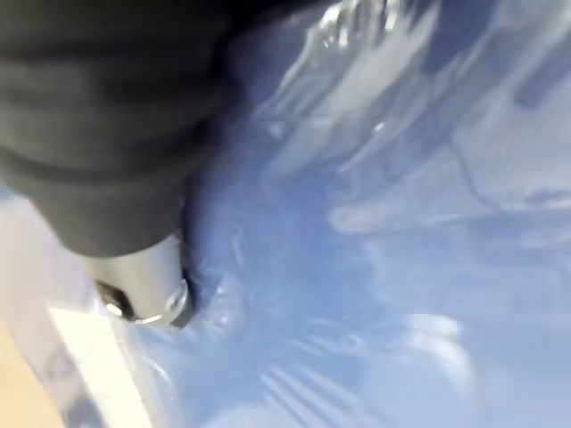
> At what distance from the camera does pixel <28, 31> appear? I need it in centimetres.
10
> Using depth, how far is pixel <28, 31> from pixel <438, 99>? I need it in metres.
0.19
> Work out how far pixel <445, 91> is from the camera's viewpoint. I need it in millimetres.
144
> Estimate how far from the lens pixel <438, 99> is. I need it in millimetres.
146
